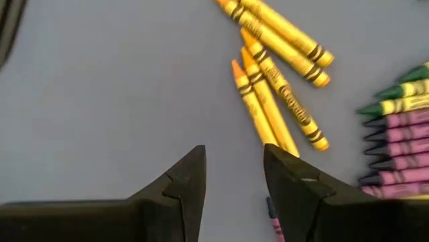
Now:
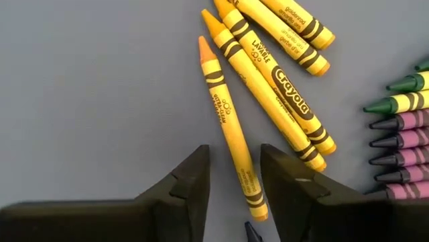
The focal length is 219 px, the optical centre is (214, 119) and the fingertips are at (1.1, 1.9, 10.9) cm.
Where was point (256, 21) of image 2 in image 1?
[274, 48]
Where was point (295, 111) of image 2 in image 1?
[295, 119]
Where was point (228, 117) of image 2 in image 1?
[256, 117]
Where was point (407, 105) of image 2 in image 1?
[392, 109]
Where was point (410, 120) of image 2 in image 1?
[395, 120]
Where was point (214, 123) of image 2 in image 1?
[247, 122]
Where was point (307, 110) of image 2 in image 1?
[304, 119]
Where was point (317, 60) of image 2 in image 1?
[320, 75]
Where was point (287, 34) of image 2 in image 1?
[297, 58]
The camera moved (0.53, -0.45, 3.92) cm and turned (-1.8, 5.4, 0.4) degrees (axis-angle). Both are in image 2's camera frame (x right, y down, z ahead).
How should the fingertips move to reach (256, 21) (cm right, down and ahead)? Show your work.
Match in image 1: (274, 48)
Lens distortion: small
With the camera's turn undone = (274, 48) rotated by (1.8, -5.4, -0.4) degrees = (252, 42)
Shift in y = 42 − 21 = 21 px
Pixels from centre = 42 − 119 = -77 px
Depth = (focal length × move down − pixels from centre × move ahead) / shift = (219 × (-0.45) − (-77) × 3.92) / 21 = (-98.55 − (-301.84)) / 21 = 203.29 / 21 = 9.7 cm
Right of the camera = (x − centre x) × depth / focal length = (256 − 214) × 9.7 / 219 = 1.9 cm
Down from the camera = (y − centre y) × depth / focal length = (21 − 119) × 9.7 / 219 = -4.3 cm
From the fingertips = (right, down, depth) − fingertips = (1.9, -4.3, 9.7) − (1.1, 1.9, 10.9) = (0.8, -6.2, -1.2) cm
Would the fingertips close on that exact spot? no
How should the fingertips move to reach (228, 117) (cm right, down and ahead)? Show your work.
Match in image 1: (256, 117)
Lens distortion: small
With the camera's turn undone = (256, 117) rotated by (1.8, -5.4, -0.4) degrees = (235, 110)
Shift in x = 235 − 228 = 7 px, too small to triangulate
Depth by eye ≈ 9.8 cm
Right of the camera = (x − centre x) × depth / focal length = (228 − 214) × 9.8 / 219 = 0.6 cm
Down from the camera = (y − centre y) × depth / focal length = (117 − 119) × 9.8 / 219 = -0.1 cm
From the fingertips = (right, down, depth) − fingertips = (0.6, -0.1, 9.8) − (1.1, 1.9, 10.9) = (-0.5, -2.0, -1.1) cm
Would the fingertips close on that exact spot? no
